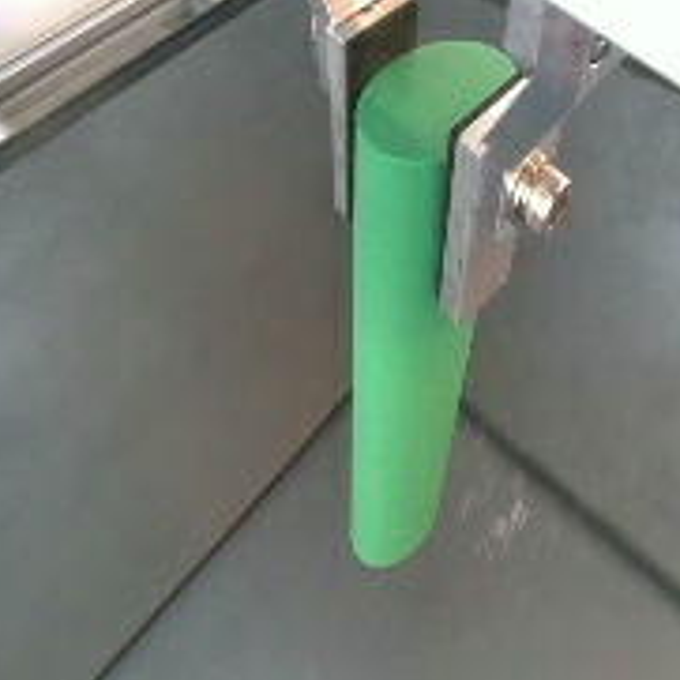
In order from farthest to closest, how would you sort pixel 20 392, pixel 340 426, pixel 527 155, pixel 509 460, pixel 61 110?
pixel 340 426, pixel 509 460, pixel 61 110, pixel 20 392, pixel 527 155

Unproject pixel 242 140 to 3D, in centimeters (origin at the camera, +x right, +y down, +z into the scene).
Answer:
(-6.5, -10.1, 40.3)

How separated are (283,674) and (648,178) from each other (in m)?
0.322

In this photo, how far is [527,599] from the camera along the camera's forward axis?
0.357 meters

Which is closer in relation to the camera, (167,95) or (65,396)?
(65,396)

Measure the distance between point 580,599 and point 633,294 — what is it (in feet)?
0.484

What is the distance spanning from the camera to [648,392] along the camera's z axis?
0.352m

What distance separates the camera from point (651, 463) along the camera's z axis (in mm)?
349

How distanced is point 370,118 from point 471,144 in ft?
0.092

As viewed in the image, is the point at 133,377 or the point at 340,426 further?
the point at 340,426

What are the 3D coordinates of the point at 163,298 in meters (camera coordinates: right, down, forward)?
(-0.110, -0.019, 0.377)

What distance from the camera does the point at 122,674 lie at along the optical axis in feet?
1.178

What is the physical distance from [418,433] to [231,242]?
0.245 metres

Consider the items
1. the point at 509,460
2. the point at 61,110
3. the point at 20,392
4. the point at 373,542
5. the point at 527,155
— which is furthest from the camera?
the point at 509,460

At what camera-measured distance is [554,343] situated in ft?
1.266

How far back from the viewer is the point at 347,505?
401mm

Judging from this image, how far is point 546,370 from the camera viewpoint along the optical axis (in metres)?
0.388

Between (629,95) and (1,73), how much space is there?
28.04 inches

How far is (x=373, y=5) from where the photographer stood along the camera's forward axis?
135mm

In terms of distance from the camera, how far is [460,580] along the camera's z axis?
0.368m

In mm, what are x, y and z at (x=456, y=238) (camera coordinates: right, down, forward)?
(25, -16, 126)

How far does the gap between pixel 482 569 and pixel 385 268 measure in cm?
27.0

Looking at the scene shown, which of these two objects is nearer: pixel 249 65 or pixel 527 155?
pixel 527 155
